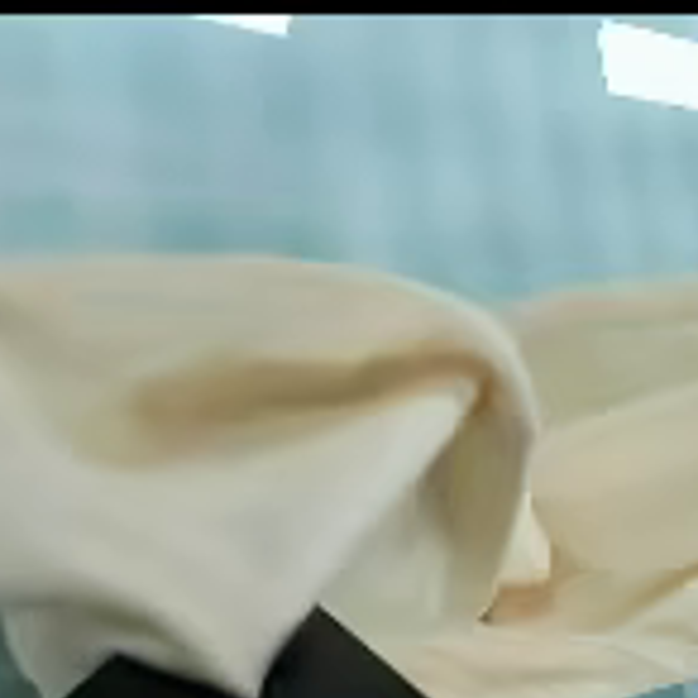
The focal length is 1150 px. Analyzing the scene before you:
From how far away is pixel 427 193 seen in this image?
61.8 centimetres

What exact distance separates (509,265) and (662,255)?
0.154m

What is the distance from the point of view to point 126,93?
49.2cm

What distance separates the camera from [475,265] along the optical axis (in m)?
0.634

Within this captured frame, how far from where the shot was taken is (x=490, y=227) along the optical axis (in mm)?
649

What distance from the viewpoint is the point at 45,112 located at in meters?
0.463

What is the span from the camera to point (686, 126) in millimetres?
807

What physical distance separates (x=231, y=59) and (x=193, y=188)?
0.068 m

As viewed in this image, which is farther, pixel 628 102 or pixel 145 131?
pixel 628 102

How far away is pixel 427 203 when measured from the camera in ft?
2.024

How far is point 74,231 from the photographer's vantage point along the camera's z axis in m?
0.465

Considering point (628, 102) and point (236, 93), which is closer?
point (236, 93)

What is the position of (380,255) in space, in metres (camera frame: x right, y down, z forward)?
(0.015, -0.047, 0.584)

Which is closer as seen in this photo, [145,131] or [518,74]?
[145,131]

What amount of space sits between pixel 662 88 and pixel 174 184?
422 mm

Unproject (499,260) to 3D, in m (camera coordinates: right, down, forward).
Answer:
(0.082, -0.048, 0.646)

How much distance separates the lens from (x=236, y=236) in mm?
524

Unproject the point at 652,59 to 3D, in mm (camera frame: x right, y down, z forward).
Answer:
(201, -192, 797)

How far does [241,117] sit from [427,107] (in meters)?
0.131

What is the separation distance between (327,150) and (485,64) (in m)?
0.143

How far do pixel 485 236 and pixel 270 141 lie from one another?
5.97 inches
